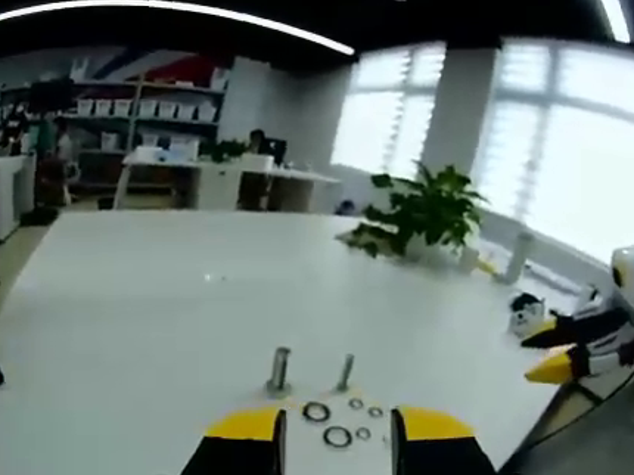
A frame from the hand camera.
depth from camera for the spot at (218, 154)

roughly 346.3 cm

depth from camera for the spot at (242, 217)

roughly 118.2 cm

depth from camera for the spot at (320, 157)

roughly 489.9 cm

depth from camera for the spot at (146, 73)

roughly 428.0 cm

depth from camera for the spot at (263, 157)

roughly 326.9 cm

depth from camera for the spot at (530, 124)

roughly 206.3 cm

